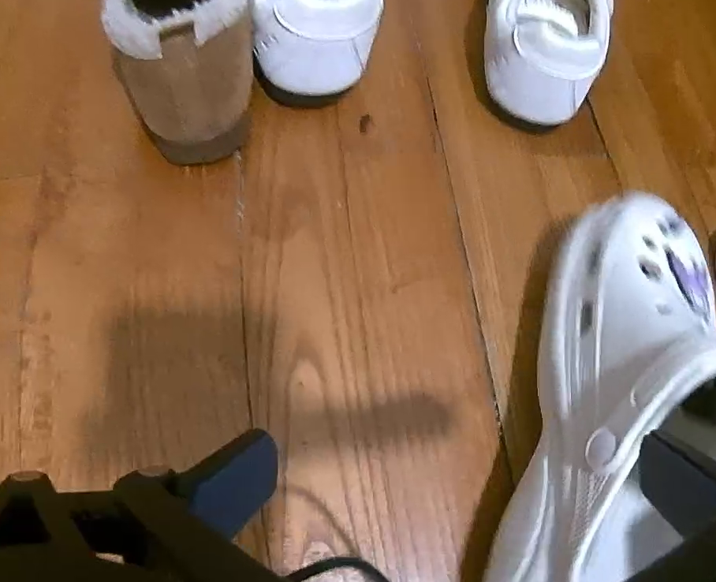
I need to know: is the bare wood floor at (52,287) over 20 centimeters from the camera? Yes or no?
Yes
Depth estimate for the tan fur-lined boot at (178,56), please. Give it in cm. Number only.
29.5
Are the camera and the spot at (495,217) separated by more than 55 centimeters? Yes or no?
No
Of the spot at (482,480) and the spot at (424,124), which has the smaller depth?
spot at (482,480)
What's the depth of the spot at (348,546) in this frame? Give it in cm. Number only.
28.5
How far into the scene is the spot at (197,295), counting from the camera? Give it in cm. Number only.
32.6
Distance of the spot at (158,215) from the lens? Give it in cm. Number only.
34.2
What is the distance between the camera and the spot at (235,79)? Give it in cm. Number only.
32.6
